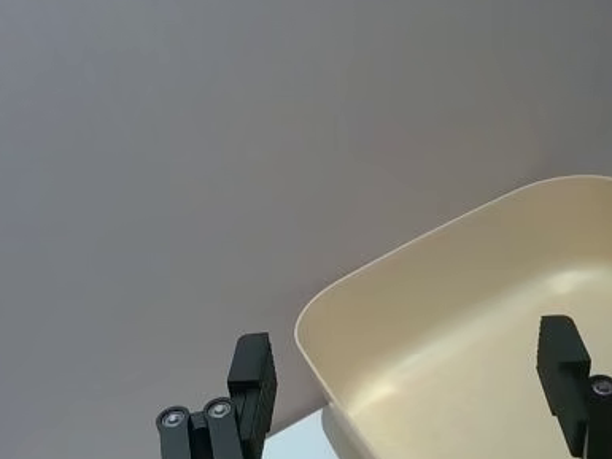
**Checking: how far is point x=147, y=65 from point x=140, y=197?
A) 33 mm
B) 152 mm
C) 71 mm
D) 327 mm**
C

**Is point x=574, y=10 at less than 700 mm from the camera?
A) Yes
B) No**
A

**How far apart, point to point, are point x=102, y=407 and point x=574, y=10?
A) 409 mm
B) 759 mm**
A

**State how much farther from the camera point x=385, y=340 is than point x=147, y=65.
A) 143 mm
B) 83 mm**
B

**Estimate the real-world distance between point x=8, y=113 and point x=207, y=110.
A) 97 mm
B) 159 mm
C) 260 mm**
A

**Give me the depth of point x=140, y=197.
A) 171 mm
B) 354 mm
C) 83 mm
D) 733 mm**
B

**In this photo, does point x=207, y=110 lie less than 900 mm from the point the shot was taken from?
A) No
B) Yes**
B

